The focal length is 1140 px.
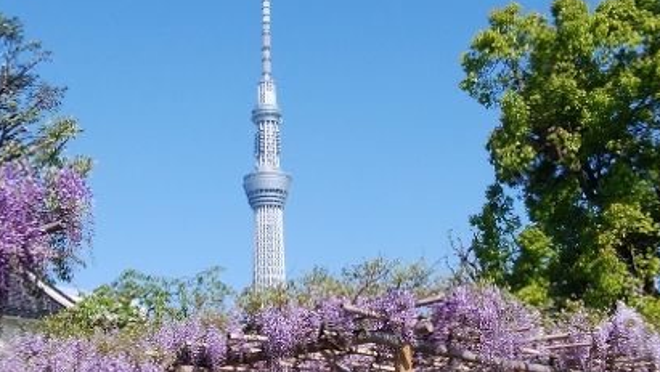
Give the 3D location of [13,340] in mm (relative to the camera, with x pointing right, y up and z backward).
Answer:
(-3534, -1733, -12642)

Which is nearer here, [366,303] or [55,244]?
[55,244]

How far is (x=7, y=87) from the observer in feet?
73.5

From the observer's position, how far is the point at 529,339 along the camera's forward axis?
34.2 feet

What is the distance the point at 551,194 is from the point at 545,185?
42cm

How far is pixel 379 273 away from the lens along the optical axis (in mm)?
9392

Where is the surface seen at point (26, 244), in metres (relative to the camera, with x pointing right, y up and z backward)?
(-1.51, -0.29, -5.64)

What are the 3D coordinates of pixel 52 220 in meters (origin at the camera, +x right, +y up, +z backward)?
(-1.41, -0.18, -5.76)

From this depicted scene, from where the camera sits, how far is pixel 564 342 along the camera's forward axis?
438 inches

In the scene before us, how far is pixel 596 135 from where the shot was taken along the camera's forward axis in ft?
57.9

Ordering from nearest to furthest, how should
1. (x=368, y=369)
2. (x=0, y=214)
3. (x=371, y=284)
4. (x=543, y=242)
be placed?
1. (x=0, y=214)
2. (x=371, y=284)
3. (x=368, y=369)
4. (x=543, y=242)

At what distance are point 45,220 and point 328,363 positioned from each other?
5.31 meters

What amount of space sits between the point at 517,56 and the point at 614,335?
7.94 meters

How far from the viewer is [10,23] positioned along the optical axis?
22.6 meters

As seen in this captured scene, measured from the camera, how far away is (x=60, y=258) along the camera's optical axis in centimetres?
591

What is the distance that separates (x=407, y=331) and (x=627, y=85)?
8974 millimetres

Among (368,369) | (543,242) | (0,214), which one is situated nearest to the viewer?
(0,214)

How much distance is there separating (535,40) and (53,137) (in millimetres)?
9124

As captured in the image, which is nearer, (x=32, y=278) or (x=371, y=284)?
(x=32, y=278)

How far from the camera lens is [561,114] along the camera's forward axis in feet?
59.0

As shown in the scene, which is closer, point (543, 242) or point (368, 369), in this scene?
point (368, 369)

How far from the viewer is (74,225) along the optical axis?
5.83 metres

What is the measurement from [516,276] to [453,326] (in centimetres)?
794
